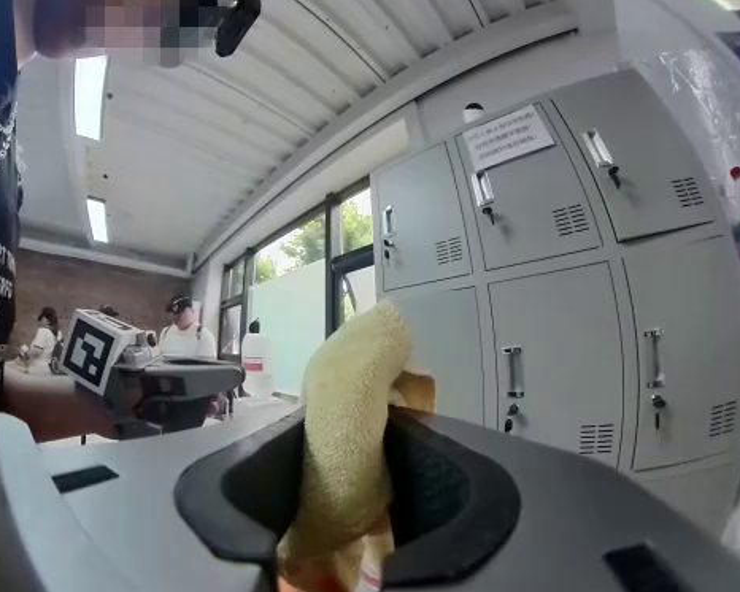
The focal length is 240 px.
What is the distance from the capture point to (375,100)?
1349mm

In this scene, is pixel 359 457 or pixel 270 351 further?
pixel 270 351

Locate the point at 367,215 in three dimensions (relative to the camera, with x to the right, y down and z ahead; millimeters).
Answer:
(-14, -675, 1930)

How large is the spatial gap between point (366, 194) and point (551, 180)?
5.555 ft

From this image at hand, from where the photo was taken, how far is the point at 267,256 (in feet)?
9.475

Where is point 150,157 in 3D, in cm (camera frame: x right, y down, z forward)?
(-208.3, -132.7, 154.4)

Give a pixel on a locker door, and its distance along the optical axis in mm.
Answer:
[531,202], 486 mm

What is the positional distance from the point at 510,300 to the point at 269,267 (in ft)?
9.266

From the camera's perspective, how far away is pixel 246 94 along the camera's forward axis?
4.131 feet

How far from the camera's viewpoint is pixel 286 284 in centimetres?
250.3

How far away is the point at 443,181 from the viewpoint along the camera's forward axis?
63.5 cm

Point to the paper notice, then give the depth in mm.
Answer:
(507,135), 523 mm

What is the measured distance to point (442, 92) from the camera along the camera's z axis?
118.9cm

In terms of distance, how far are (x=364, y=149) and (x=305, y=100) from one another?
58.6 centimetres

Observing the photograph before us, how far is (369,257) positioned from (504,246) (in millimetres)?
1295

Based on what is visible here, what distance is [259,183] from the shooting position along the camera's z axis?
228.2 centimetres

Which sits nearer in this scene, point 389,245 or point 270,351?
point 389,245

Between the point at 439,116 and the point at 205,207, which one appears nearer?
the point at 439,116

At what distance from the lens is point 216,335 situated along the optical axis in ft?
11.352
